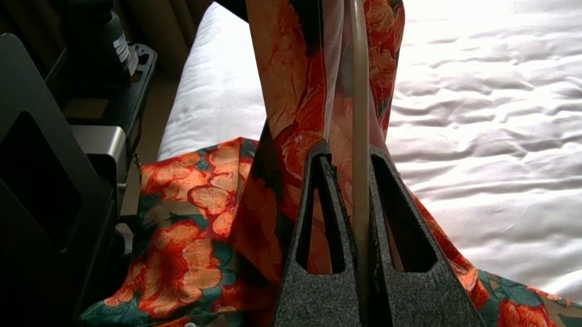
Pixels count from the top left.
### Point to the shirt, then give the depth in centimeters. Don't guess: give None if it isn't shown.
185,251, 40.2 centimeters

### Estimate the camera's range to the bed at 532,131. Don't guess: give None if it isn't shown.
48.1 centimeters

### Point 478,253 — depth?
37.8 centimeters

